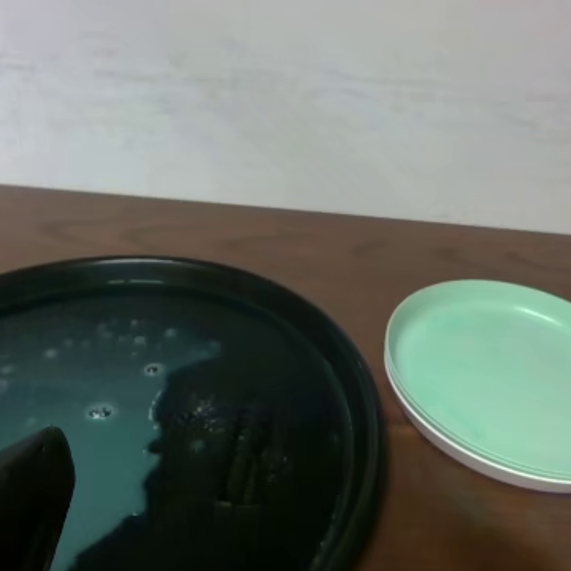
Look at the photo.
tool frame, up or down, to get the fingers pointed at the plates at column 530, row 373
down
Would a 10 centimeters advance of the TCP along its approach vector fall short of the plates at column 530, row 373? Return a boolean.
true
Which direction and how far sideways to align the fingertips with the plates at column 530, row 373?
15.4 centimeters right
